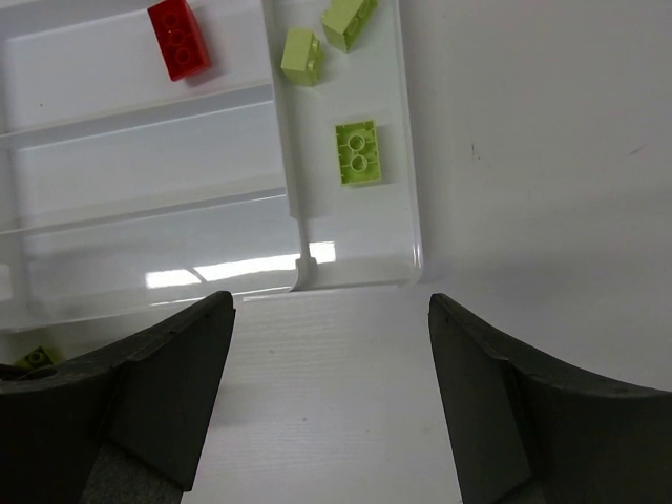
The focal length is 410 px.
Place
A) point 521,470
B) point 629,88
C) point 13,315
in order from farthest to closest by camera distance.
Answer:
1. point 13,315
2. point 629,88
3. point 521,470

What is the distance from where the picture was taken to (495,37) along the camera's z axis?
0.323 meters

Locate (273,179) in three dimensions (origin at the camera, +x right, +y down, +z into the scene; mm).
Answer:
(-59, -58, 342)

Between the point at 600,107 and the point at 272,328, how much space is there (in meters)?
0.313

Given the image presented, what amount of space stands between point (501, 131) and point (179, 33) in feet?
0.886

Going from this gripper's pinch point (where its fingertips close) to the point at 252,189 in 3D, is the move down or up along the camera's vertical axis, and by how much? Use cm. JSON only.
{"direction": "up", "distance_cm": 6.8}

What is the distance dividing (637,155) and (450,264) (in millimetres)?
163

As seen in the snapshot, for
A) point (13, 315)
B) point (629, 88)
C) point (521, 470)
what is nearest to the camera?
point (521, 470)

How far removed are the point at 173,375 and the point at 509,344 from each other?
8.1cm

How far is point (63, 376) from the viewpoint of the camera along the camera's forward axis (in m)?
0.074

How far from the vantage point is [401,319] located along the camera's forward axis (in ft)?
1.091

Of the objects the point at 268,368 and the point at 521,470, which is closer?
the point at 521,470

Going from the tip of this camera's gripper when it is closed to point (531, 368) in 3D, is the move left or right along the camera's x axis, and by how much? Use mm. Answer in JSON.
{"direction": "right", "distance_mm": 42}

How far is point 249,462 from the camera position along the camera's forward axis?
0.347m

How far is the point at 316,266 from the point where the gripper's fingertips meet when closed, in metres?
0.191

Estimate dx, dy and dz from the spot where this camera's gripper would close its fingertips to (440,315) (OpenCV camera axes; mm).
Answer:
(36, 2, -18)

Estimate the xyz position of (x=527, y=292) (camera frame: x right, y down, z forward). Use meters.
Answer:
(0.143, 0.034, 0.321)

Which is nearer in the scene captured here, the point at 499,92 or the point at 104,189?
the point at 499,92

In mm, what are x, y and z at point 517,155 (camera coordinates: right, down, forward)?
(135, -73, 321)

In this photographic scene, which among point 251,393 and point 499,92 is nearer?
point 499,92

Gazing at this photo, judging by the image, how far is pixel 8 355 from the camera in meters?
0.372

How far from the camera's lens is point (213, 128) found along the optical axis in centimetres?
34.8

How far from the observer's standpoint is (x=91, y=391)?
0.069 meters

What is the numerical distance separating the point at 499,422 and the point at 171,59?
0.356 metres

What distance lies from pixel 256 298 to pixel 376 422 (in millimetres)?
141

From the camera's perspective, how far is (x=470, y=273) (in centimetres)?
32.6

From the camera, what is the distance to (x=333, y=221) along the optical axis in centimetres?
33.8
